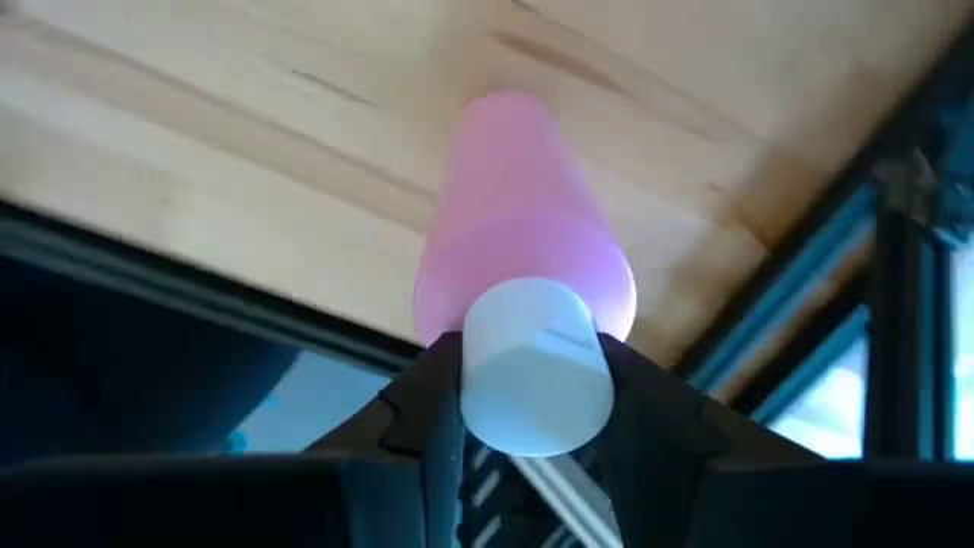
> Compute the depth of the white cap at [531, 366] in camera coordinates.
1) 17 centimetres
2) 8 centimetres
2) 8 centimetres
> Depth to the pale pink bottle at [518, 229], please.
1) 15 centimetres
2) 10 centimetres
2) 10 centimetres
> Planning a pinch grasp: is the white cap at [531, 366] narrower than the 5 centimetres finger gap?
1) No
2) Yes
2) Yes
